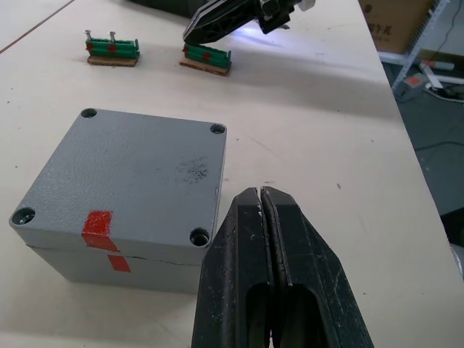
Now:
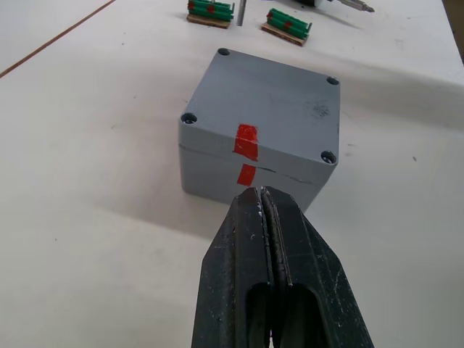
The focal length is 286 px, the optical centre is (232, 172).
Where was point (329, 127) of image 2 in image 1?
[205, 193]
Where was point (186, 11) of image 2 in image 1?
[87, 54]
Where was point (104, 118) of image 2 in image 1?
out of view
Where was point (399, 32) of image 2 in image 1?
[320, 45]
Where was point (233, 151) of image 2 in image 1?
[87, 245]
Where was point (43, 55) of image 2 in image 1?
out of view
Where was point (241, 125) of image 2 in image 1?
[91, 213]
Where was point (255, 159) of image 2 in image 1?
[116, 250]
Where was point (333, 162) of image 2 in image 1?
[205, 242]
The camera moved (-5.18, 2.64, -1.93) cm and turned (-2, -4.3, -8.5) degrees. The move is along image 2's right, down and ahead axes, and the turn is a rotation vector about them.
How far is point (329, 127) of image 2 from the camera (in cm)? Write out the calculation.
In image 1: (205, 193)
Lens distortion: small
Corrected for the turn = (205, 193) rotated by (2, 4.3, 8.5) degrees = (224, 180)
Shift in x = 224 − 329 = -105 px
Pixels from centre = 224 − 232 = -8 px
Depth = (focal length × move right − pixels from centre × move ahead) ÷ shift = (286 × (-5.18) − (-8) × (-1.93)) ÷ (-105) = (-1481.48 − 15.44) ÷ (-105) = -1496.92 ÷ (-105) = 14.3 cm
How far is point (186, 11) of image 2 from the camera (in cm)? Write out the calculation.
In image 1: (87, 54)
Lens distortion: small
Corrected for the turn = (87, 54) rotated by (2, 4.3, 8.5) degrees = (130, 28)
Shift in x = 130 − 186 = -56 px
Pixels from centre = 130 − 232 = -102 px
Depth = (focal length × move right − pixels from centre × move ahead) ÷ shift = (286 × (-5.18) − (-102) × (-1.93)) ÷ (-56) = (-1481.48 − 196.86) ÷ (-56) = -1678.34 ÷ (-56) = 30.0 cm
